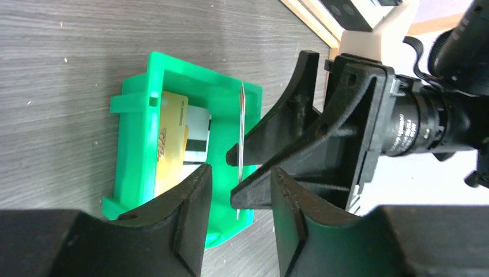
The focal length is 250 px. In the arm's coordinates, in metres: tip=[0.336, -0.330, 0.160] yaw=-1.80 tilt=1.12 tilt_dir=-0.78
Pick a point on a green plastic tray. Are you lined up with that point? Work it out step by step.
Green plastic tray: pixel (175, 76)
Spot straight below the gripper: (136, 158)
Error right in the picture ~ -0.001 m
Error up in the picture ~ 0.067 m
Picture right, in the arm's axes = (cos(yaw), sin(yaw)) = (cos(-1.80), sin(-1.80)) = (-0.227, -0.974)
Picture up, in the arm's axes = (-sin(yaw), cos(yaw)) = (0.974, -0.227)
Move = error right * picture right + error up * picture up = -0.001 * (-0.227, -0.974) + 0.067 * (0.974, -0.227) = (0.065, -0.014) m
Target = tip + move = (0.336, -0.330) + (0.065, -0.014) = (0.401, -0.344) m
Distance to move = sqrt(0.065**2 + (-0.014)**2) = 0.066 m
Lined up (within 0.02 m)? 0.066 >= 0.02, so no
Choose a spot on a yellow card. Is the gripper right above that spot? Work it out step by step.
Yellow card: pixel (172, 121)
Spot straight below the gripper: (136, 158)
Error right in the picture ~ 0.025 m
Error up in the picture ~ 0.037 m
Picture right, in the arm's axes = (cos(yaw), sin(yaw)) = (cos(-1.80), sin(-1.80)) = (-0.227, -0.974)
Picture up, in the arm's axes = (-sin(yaw), cos(yaw)) = (0.974, -0.227)
Move = error right * picture right + error up * picture up = 0.025 * (-0.227, -0.974) + 0.037 * (0.974, -0.227) = (0.030, -0.033) m
Target = tip + move = (0.336, -0.330) + (0.030, -0.033) = (0.366, -0.363) m
Distance to move = sqrt(0.030**2 + (-0.033)**2) = 0.045 m
Lined up (within 0.02 m)? 0.045 >= 0.02, so no
